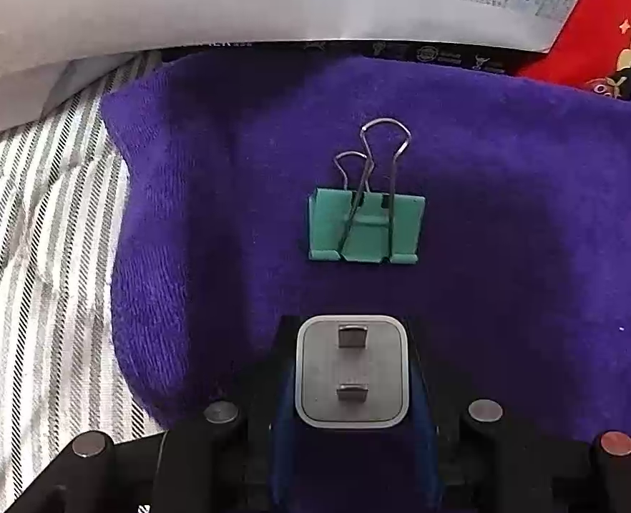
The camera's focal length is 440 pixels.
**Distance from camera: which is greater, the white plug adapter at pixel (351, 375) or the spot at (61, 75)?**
The spot at (61, 75)

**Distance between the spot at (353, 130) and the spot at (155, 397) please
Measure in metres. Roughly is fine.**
0.13 m

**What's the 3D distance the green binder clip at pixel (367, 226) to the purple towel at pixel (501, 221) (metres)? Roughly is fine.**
0.07 m

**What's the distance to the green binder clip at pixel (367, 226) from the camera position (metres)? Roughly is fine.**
0.16 m

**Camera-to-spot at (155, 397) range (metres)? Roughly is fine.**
0.10 m

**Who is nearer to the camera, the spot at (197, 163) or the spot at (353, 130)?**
The spot at (197, 163)

